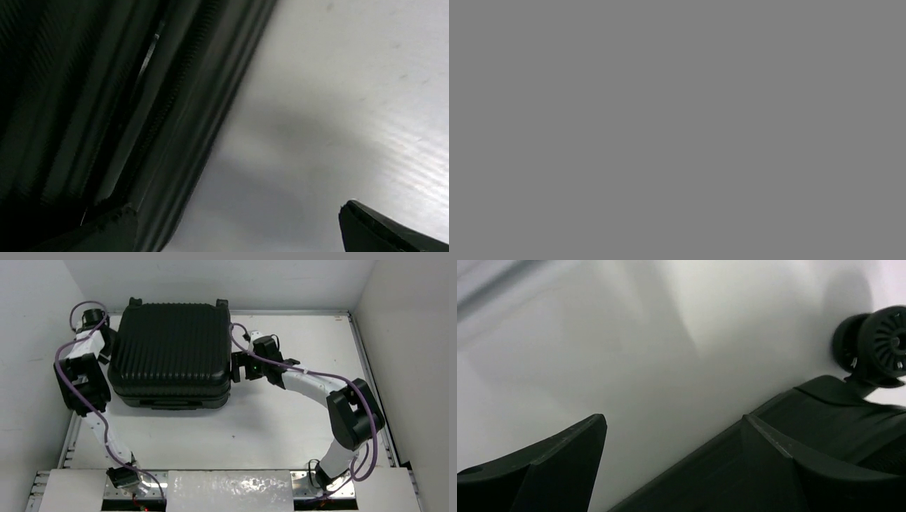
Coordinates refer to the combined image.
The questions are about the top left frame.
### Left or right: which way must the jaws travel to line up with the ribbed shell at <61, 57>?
Left, judging by the image.

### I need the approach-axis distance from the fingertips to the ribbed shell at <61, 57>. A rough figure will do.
Roughly 0.01 m.

